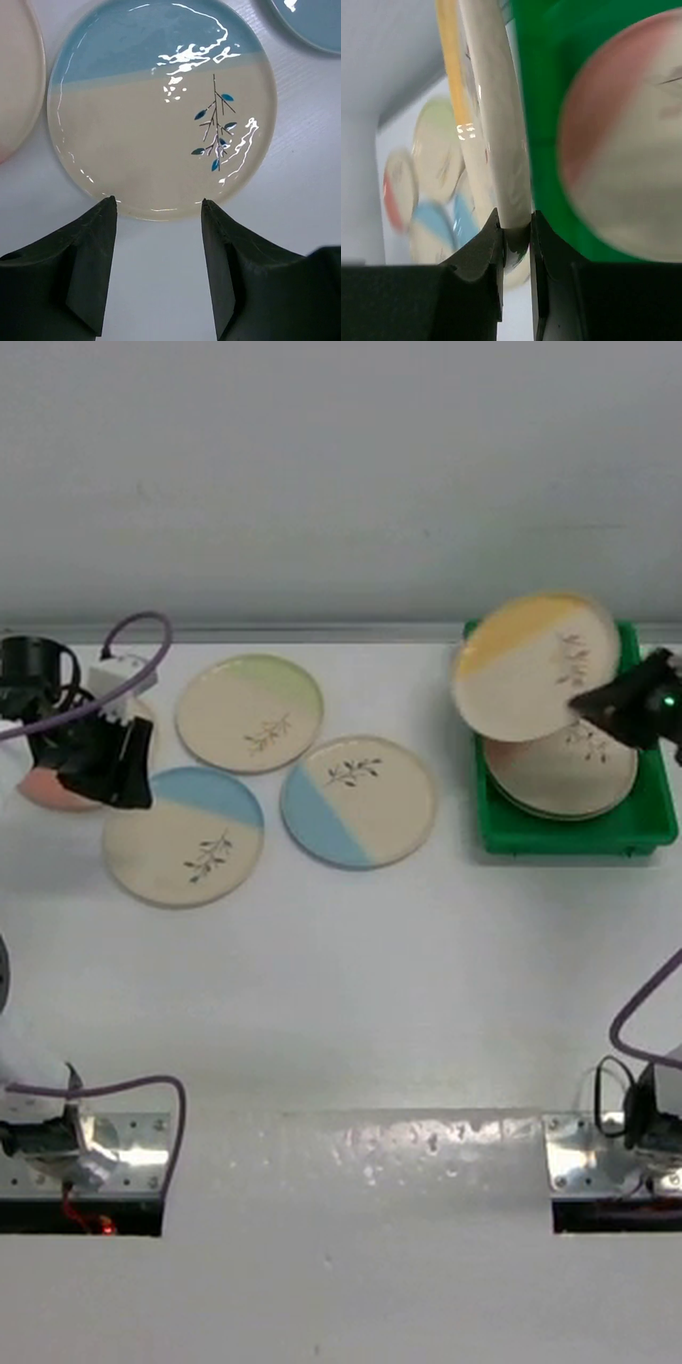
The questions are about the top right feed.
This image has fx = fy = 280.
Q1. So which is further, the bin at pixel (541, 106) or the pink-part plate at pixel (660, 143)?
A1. The bin.

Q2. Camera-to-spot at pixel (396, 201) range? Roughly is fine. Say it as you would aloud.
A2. Seventy-six centimetres.

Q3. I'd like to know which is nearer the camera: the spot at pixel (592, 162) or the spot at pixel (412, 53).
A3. The spot at pixel (592, 162).

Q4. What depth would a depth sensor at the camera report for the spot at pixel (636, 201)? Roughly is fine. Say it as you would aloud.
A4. Twenty-five centimetres.

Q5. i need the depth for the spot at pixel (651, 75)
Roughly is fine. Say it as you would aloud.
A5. Twenty-four centimetres.

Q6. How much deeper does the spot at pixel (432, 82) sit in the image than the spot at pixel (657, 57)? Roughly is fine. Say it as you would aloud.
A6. Thirty-six centimetres.

